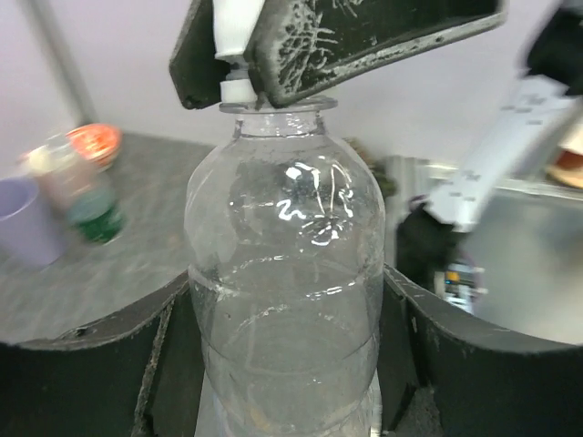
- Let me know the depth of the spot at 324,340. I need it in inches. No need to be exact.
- Estimated at 4 in.
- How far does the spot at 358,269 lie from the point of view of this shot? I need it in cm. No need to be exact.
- I'd say 9 cm.
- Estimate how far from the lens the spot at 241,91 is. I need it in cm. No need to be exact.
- Around 8 cm.
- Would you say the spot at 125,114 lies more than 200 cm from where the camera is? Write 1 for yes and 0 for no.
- 0
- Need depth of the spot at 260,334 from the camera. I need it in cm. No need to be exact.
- Depth: 9 cm.
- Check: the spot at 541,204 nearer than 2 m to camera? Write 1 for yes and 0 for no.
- 1
